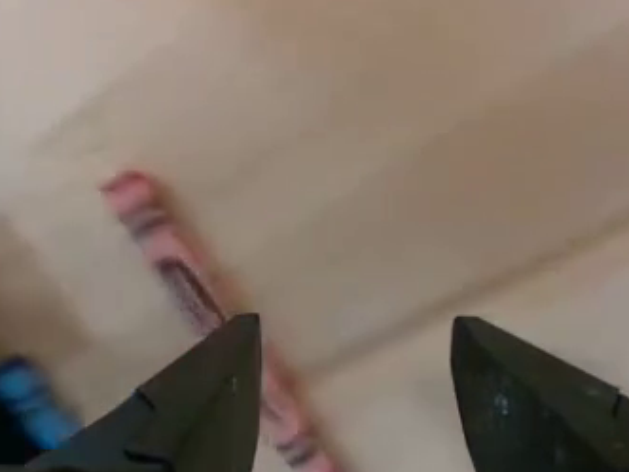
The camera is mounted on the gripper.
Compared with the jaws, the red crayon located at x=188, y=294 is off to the left.
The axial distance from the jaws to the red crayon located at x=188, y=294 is 28 millimeters.
